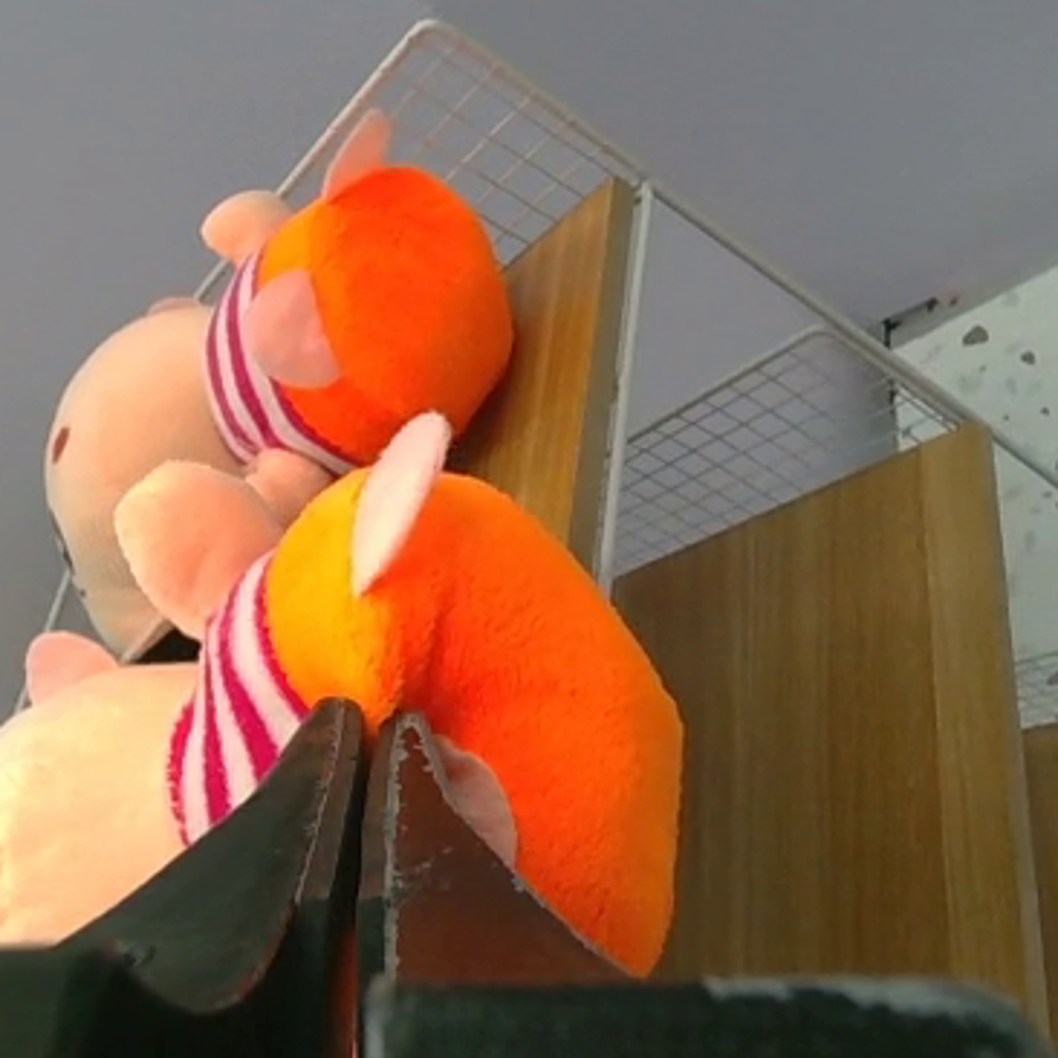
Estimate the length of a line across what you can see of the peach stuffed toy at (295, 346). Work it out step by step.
Physical size: about 14.8 cm
Opposite edges: (52, 514), (479, 221)
Size in the image = sqrt((479 - 52)^2 + (514 - 221)^2) = 518 px
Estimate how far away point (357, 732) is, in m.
0.122
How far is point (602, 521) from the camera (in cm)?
26.5
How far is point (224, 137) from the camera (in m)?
0.561
